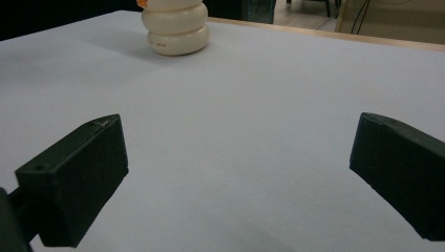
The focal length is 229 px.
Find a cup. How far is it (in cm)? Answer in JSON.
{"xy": [175, 29], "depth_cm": 33.0}
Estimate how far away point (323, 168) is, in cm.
17.1
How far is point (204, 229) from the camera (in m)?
0.14
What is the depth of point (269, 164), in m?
0.18
